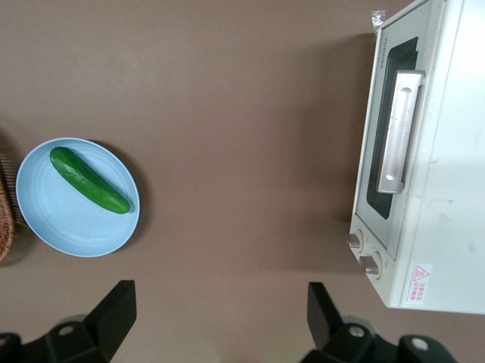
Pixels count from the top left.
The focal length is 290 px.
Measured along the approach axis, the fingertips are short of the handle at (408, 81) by 6.7 inches.
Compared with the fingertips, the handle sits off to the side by 7.1 inches to the right.
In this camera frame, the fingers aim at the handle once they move up.
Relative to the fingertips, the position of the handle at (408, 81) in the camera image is higher.
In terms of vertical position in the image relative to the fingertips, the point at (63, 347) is further down.
